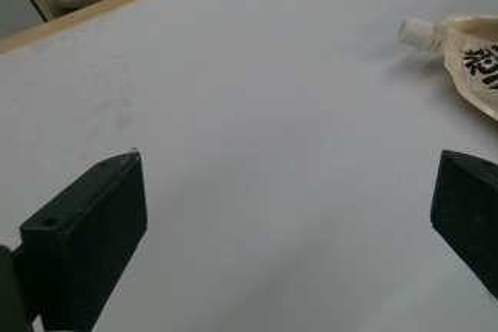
(1) Measure the width of the white cap from the image.
a: 24 mm b: 122 mm c: 41 mm d: 70 mm
Solution: a
